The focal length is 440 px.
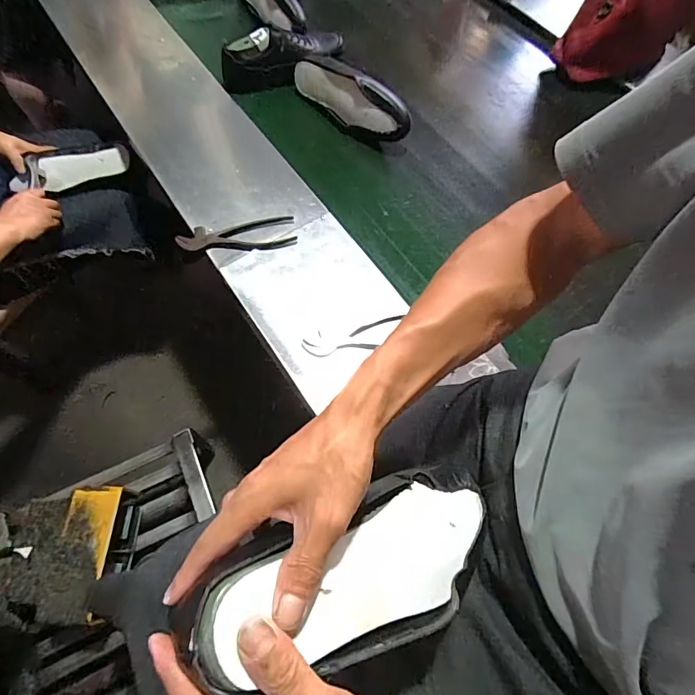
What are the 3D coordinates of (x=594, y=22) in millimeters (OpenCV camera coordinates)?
(548, -724, 961)

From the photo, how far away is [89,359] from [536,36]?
145.0 centimetres

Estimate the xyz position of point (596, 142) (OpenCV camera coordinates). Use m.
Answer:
(0.156, -0.130, 0.277)

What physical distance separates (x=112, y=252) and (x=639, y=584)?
108.6 centimetres

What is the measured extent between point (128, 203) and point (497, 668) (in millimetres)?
1060

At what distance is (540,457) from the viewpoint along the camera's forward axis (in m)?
0.367

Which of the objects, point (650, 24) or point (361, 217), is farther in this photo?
point (650, 24)

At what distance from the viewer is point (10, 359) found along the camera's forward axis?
115.7 centimetres

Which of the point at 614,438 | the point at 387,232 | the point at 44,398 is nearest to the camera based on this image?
the point at 614,438

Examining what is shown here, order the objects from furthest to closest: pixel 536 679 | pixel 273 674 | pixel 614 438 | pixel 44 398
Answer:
pixel 44 398 > pixel 536 679 > pixel 614 438 > pixel 273 674

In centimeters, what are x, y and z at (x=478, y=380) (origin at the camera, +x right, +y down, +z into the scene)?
(14.2, 3.5, 48.6)

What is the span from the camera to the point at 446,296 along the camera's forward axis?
13.36 inches

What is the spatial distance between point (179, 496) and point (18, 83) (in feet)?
4.879

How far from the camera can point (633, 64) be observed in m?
1.039

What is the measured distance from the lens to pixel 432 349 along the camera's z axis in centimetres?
33.1

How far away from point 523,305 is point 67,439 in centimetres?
139.7

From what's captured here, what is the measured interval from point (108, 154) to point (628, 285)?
3.375 feet

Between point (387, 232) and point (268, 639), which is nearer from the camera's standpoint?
point (268, 639)

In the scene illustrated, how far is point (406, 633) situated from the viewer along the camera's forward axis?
12.33 inches

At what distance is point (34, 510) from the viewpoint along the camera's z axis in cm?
89.1

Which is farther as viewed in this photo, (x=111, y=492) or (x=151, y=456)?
(x=151, y=456)

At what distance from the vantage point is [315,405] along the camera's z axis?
0.656 m

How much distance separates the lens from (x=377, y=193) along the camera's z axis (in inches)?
32.70
